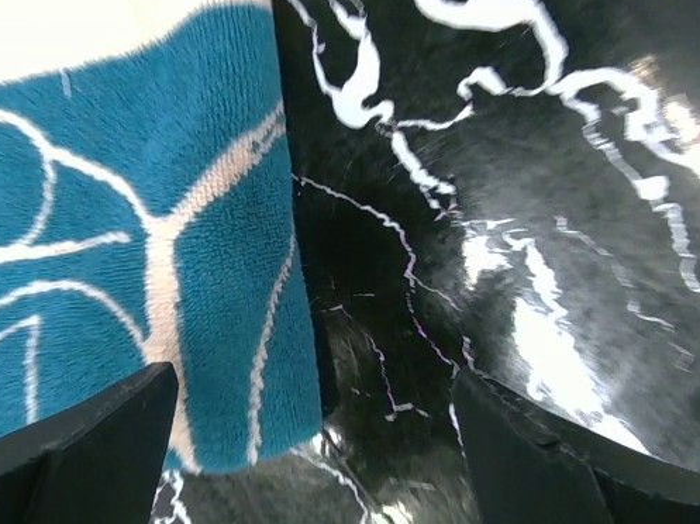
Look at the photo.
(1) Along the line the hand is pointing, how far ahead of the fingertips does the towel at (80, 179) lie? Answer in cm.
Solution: 5.8cm
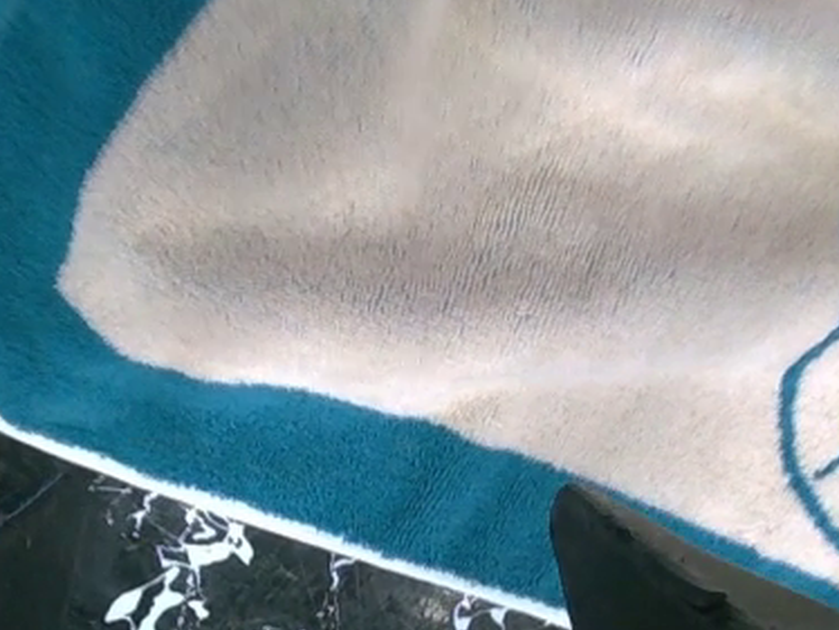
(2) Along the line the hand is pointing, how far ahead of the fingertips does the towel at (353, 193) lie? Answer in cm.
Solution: 10.1cm
